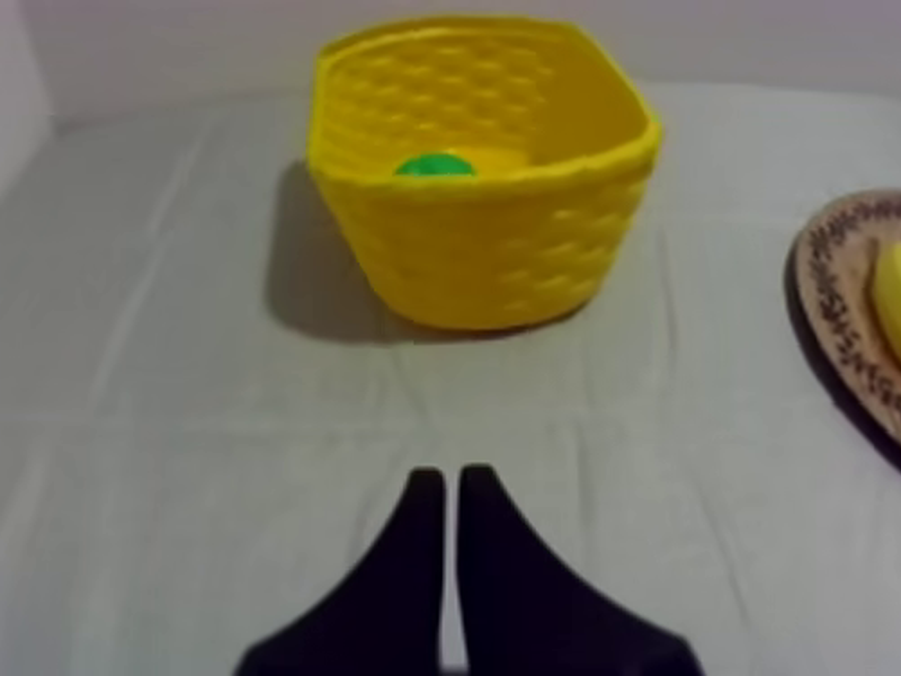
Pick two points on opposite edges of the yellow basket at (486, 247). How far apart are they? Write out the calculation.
Real span ≈ 17.1 cm
Opposite edges: (313, 172), (650, 172)
Apparent span = 650 - 313 = 337 px
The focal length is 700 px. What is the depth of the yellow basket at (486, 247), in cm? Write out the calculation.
Distance = focal length × real span / apparent span = 700 × 17.1 / 337 = 35.5 cm
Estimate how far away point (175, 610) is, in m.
0.284
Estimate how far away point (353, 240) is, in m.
0.367
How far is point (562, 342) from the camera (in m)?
0.399
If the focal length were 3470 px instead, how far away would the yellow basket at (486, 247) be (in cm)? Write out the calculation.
Distance = focal length × real span / apparent span = 3470 × 17.1 / 337 = 176.1 cm
